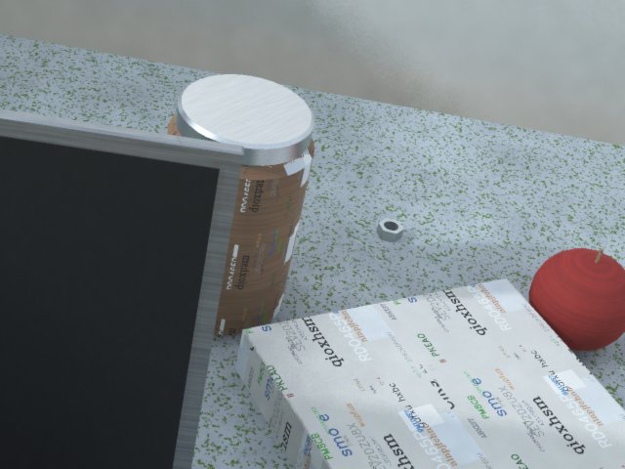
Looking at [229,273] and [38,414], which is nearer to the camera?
[38,414]

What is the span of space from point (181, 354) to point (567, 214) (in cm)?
45.4

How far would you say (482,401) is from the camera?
27.09 inches

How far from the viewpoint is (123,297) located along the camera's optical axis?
540 mm

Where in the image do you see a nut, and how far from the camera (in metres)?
(390, 230), 0.850 metres

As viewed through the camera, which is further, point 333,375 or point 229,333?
point 229,333

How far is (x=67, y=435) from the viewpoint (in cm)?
57.6

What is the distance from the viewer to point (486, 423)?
2.211ft

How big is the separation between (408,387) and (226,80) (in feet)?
0.680

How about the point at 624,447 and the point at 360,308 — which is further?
the point at 360,308

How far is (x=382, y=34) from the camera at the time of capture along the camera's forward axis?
1063 mm

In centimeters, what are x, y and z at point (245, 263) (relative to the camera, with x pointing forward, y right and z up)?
(70.3, -3.9, -1.7)

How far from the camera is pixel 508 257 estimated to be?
0.864 m

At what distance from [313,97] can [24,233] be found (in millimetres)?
504

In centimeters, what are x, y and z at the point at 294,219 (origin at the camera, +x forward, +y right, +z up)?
(71.0, -1.1, 0.9)

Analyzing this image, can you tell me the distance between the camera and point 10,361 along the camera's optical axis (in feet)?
1.820

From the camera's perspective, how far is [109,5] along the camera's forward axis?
3.468ft

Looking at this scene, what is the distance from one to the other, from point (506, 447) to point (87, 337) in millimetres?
247
